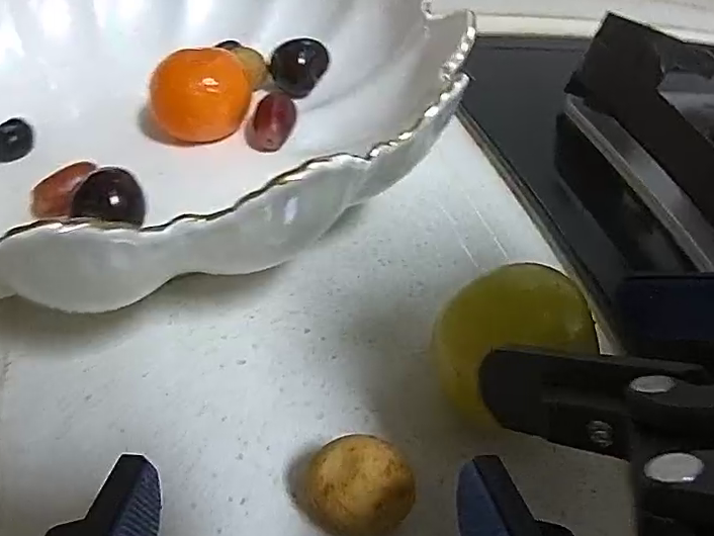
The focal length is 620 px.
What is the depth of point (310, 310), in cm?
21.1
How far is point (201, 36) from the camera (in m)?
0.328
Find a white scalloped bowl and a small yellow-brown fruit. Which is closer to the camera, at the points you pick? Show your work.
White scalloped bowl: pixel (72, 22), depth ≈ 31.3 cm
Small yellow-brown fruit: pixel (361, 487), depth ≈ 14.5 cm
Depths: 14.5 < 31.3
Closer to the camera: small yellow-brown fruit
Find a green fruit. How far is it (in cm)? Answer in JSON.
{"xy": [502, 313], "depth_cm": 15.6}
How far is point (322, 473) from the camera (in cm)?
15.0
